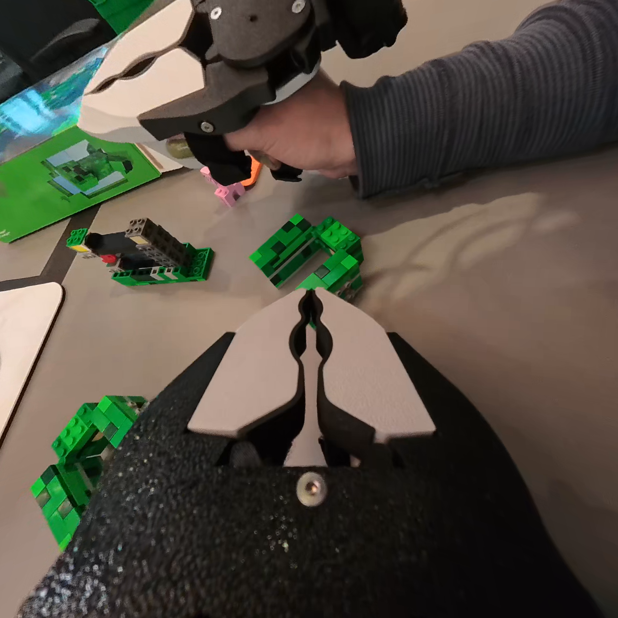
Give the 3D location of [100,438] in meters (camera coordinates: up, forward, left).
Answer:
(-0.091, 0.182, 0.146)

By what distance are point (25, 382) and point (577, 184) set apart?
474 millimetres

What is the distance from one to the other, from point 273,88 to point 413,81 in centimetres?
9.1

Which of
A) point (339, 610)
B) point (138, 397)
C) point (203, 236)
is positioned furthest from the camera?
point (203, 236)

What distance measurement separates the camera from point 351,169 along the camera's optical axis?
188 millimetres

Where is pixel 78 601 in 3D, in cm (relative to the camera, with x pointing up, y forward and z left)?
(-4.2, 3.7, 3.3)

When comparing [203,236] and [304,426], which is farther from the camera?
[203,236]

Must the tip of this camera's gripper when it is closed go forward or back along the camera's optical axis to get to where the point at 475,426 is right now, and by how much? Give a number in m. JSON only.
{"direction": "back", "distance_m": 0.079}

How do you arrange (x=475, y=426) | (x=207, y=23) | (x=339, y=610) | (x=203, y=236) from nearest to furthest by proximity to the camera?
(x=339, y=610), (x=475, y=426), (x=207, y=23), (x=203, y=236)

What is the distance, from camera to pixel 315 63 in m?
0.12

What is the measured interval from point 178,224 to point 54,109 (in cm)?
20.4

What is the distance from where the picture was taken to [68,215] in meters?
0.34

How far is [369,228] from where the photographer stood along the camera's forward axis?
0.21 meters

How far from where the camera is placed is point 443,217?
0.19 meters

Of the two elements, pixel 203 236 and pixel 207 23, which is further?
pixel 203 236

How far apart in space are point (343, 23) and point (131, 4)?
514mm

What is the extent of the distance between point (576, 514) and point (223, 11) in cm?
28.0

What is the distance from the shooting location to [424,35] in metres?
0.28

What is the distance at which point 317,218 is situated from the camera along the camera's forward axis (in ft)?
0.74

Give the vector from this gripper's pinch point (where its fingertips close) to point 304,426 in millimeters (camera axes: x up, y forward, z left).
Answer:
(-82, 17, 3)

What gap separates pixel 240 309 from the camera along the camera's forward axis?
210 millimetres

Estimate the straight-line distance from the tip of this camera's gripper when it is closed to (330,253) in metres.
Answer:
0.06

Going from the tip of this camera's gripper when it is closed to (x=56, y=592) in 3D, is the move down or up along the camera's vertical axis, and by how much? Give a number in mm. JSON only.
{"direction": "down", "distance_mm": 53}

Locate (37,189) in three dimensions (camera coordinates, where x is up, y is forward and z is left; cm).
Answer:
(14.2, 30.6, 32.1)

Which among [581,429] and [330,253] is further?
[330,253]

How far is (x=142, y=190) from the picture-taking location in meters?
0.32

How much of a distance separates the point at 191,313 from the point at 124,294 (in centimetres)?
9.1
